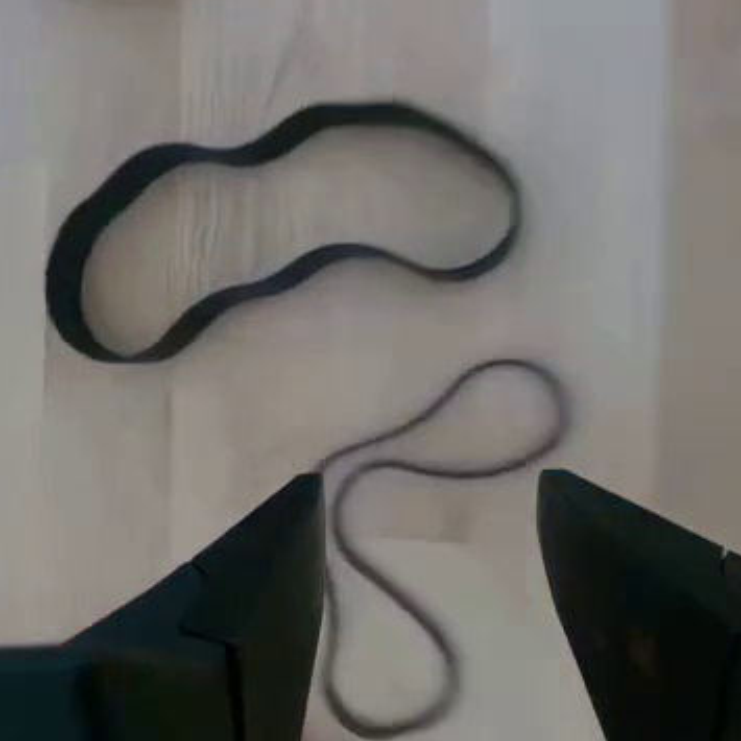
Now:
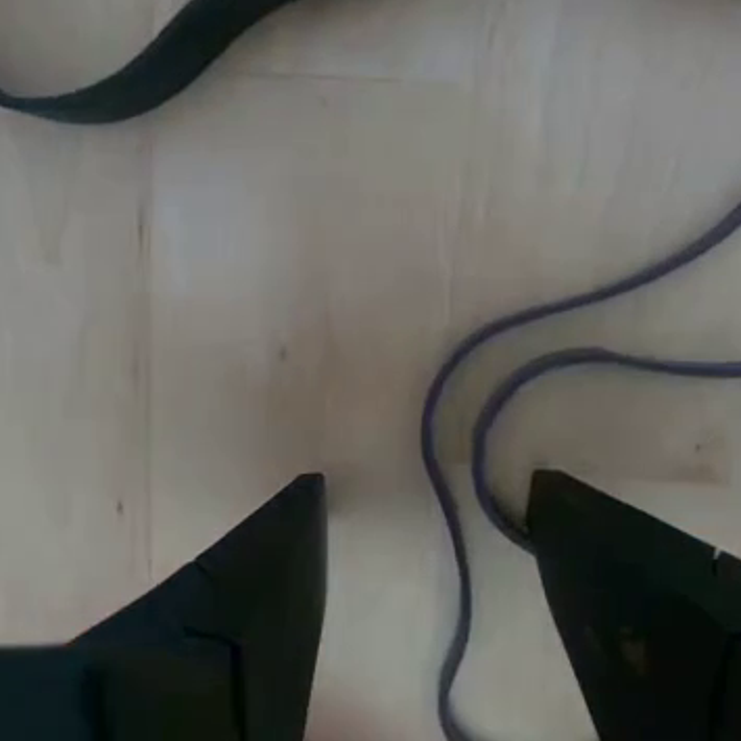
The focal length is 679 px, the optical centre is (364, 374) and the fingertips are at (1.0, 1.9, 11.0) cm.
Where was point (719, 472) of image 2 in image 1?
[463, 536]
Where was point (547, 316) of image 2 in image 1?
[364, 446]
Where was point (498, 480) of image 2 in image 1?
[347, 538]
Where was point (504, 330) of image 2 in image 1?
[342, 455]
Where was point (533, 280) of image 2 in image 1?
[356, 429]
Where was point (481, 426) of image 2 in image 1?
[336, 507]
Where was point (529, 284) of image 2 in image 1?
[354, 431]
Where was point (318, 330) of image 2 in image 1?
[256, 460]
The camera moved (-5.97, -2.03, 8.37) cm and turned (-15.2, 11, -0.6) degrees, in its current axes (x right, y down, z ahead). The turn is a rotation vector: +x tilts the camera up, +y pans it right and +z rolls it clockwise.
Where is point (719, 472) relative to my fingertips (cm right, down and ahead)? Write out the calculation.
Match in image 1: (463, 536)
Lens distortion: small
Without the rotation = (463, 536) rotated by (15.2, -11, 0.6) degrees = (330, 352)
Shift in x = 330 - 719 = -389 px
Pixels from centre = 330 - 364 = -34 px
Depth = (focal length · move right - pixels from centre · move ahead) / shift = (679 · (-5.97) - (-34) · 8.37) / (-389) = (-4053.63 - (-284.58)) / (-389) = -3769.05 / (-389) = 9.7 cm
Right of the camera = (x - centre x) · depth / focal length = (719 - 364) · 9.7 / 679 = 5.1 cm
Down from the camera = (y - centre y) · depth / focal length = (472 - 374) · 9.7 / 679 = 1.4 cm
Offset = (right, down, depth) - fingertips = (5.1, 1.4, 9.7) - (1.0, 1.9, 11.0) = (4.1, -0.5, -1.3) cm
Between the fingers? maybe
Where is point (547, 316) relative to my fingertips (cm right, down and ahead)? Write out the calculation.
Match in image 1: (364, 446)
Lens distortion: small
Without the rotation = (364, 446) rotated by (15.2, -11, 0.6) degrees = (231, 263)
Shift in x = 231 - 547 = -316 px
Pixels from centre = 231 - 364 = -133 px
Depth = (focal length · move right - pixels from centre · move ahead) / shift = (679 · (-5.97) - (-133) · 8.37) / (-316) = (-4053.63 - (-1113.21)) / (-316) = -2940.42 / (-316) = 9.3 cm
Right of the camera = (x - centre x) · depth / focal length = (547 - 364) · 9.3 / 679 = 2.5 cm
Down from the camera = (y - centre y) · depth / focal length = (316 - 374) · 9.3 / 679 = -0.8 cm
Offset = (right, down, depth) - fingertips = (2.5, -0.8, 9.3) - (1.0, 1.9, 11.0) = (1.5, -2.7, -1.7) cm
Between the fingers? no
